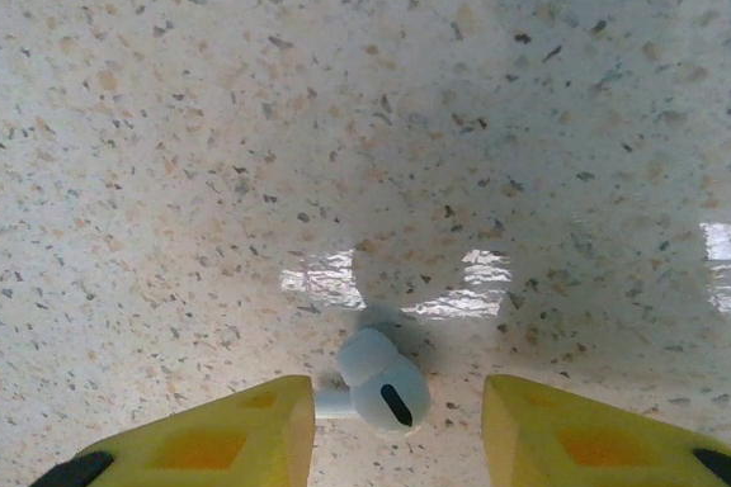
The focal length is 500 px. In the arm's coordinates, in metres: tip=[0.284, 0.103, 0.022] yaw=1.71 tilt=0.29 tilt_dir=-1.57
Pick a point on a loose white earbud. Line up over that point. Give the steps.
Loose white earbud: at (378, 386)
Spot straight below the gripper: (404, 381)
Offset right in the image ≈ -0.004 m
Offset up in the image ≈ 0.000 m
Image right, in the arm's axes = (cos(yaw), sin(yaw)) = (cos(1.71), sin(1.71)) = (-0.139, 0.990)
Image up, in the arm's axes = (-sin(yaw), cos(yaw)) = (-0.990, -0.139)
Move = offset right * image right + offset up * image up = -0.004 * (-0.139, 0.990) + 0.000 * (-0.990, -0.139) = (0.001, -0.004) m
New position = tip + move = (0.284, 0.103) + (0.001, -0.004) = (0.285, 0.099) m
Distance to move = sqrt(0.001^2 + (-0.004)^2) = 0.004 m
Lined up already (within 0.02 m)? 0.004 < 0.02, so yes
